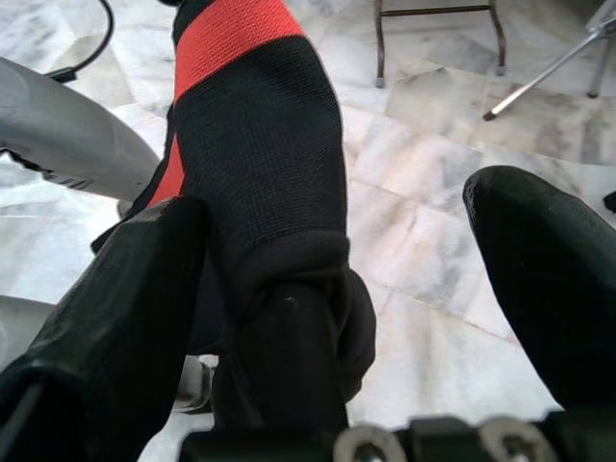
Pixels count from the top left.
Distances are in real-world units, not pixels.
<question>Report the point-to-point distance between pixel [343, 196] and pixel [262, 138].</question>
<answer>2.9 centimetres.</answer>
<question>What's the distance to pixel [8, 95] from the camera position?</question>
<answer>29.4 centimetres.</answer>
<question>In terms of distance from the camera, by what margin does pixel [481, 155] exceed pixel [566, 386]?</question>
<answer>108.1 centimetres.</answer>
<question>Guess how far pixel [262, 138] is from the lens.</question>
<answer>9.3 centimetres.</answer>
<question>What distance separates pixel [343, 196] from the camera?</question>
<answer>10.8 centimetres.</answer>
<question>Depth ordering question: pixel [485, 238] in front of pixel [43, 124] relative to the camera? Return a boolean.</question>
<answer>True</answer>
<question>I'd like to know the distance between pixel [485, 238] and pixel [566, 386].</question>
<answer>3.5 centimetres.</answer>
<question>How far from pixel [43, 124] is pixel [8, 95]?</question>
<answer>3.0 centimetres.</answer>
